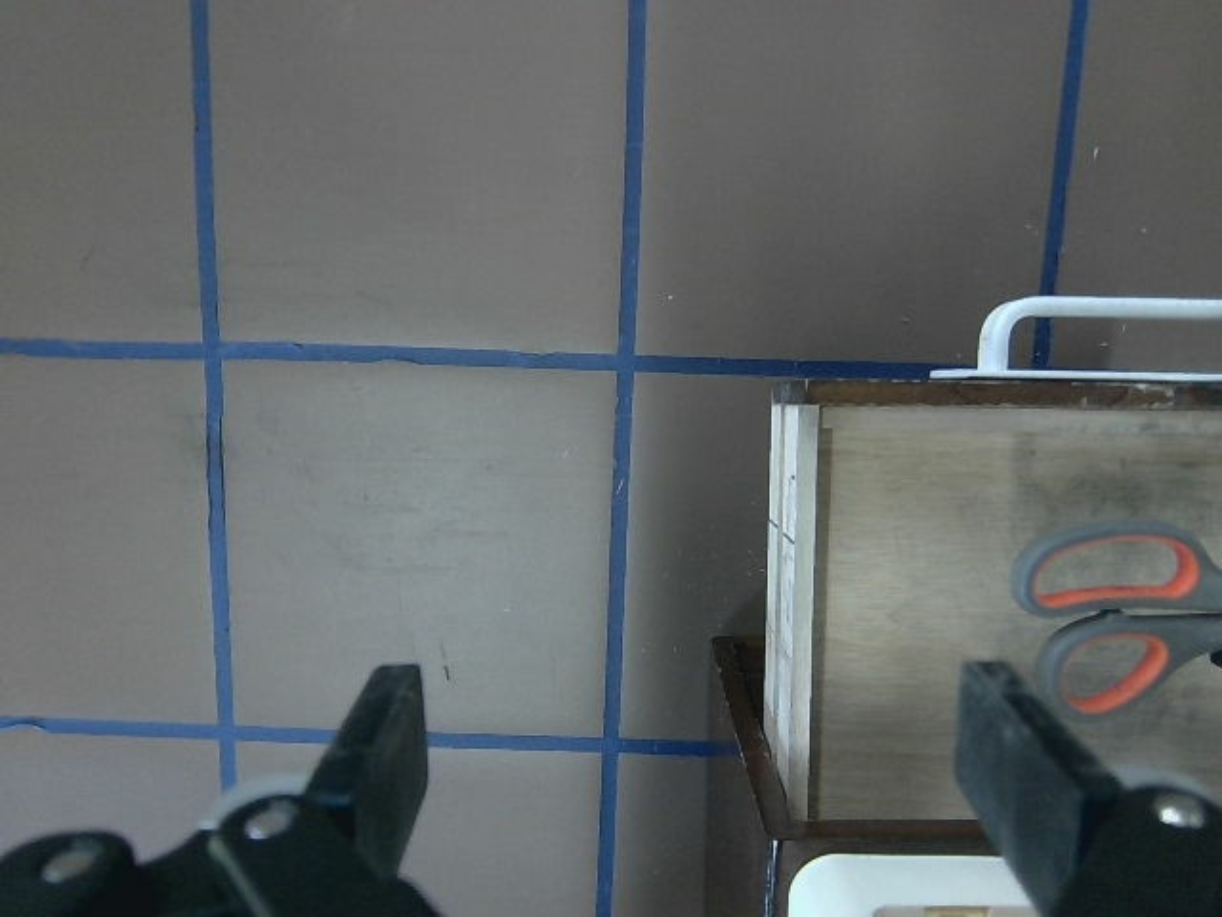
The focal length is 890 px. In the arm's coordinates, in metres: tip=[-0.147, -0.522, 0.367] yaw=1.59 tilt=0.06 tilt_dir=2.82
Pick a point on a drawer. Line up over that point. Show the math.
Drawer: pixel (793, 610)
Where the gripper would land: (648, 428)
Error right in the picture ≈ 0.058 m
Error up in the picture ≈ -0.061 m
Picture right, in the arm's axes = (cos(yaw), sin(yaw)) = (cos(1.59), sin(1.59)) = (-0.019, 1.000)
Picture up, in the arm's axes = (-sin(yaw), cos(yaw)) = (-1.000, -0.019)
Move = error right × picture right + error up × picture up = 0.058 × (-0.019, 1.000) + (-0.061) × (-1.000, -0.019) = (0.060, 0.059) m
Target = tip + move = (-0.147, -0.522) + (0.060, 0.059) = (-0.087, -0.463) m
Distance to move = √(0.060² + 0.059²) = 0.084 m
Lined up already (within 0.02 m)? 0.084 ≥ 0.02, so no
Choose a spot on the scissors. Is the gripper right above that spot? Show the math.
Scissors: pixel (1116, 610)
Where the gripper would land: (648, 428)
Error right in the picture ≈ 0.212 m
Error up in the picture ≈ -0.073 m
Picture right, in the arm's axes = (cos(yaw), sin(yaw)) = (cos(1.59), sin(1.59)) = (-0.019, 1.000)
Picture up, in the arm's axes = (-sin(yaw), cos(yaw)) = (-1.000, -0.019)
Move = error right × picture right + error up × picture up = 0.212 × (-0.019, 1.000) + (-0.073) × (-1.000, -0.019) = (0.069, 0.213) m
Target = tip + move = (-0.147, -0.522) + (0.069, 0.213) = (-0.078, -0.309) m
Distance to move = √(0.069² + 0.213²) = 0.224 m
Lined up (within 0.02 m)? 0.224 ≥ 0.02, so no
